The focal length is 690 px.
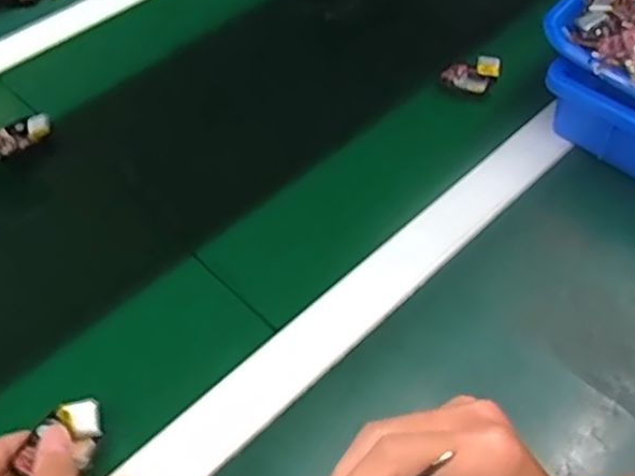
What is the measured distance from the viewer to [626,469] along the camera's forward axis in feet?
1.322

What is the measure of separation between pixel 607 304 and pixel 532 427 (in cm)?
10.2

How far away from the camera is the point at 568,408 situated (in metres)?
0.426

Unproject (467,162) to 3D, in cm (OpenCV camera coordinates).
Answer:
(14.0, -7.1, 63.6)

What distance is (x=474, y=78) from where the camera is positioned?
1.995 feet

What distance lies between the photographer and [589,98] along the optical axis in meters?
0.499

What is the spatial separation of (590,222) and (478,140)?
14.5cm

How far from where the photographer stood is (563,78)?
508 mm

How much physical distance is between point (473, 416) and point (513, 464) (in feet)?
0.098

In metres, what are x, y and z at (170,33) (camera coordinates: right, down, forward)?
(-0.183, -0.255, 0.851)

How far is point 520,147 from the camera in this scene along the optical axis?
560 millimetres

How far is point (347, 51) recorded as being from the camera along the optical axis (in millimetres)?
930

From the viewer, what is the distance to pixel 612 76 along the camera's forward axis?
1.575ft

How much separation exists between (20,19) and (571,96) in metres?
0.549

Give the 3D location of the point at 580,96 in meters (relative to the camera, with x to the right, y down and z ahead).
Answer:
(0.195, -0.106, 0.503)

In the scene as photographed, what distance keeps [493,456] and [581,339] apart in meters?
0.175

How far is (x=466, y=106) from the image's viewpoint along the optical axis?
1.966 ft
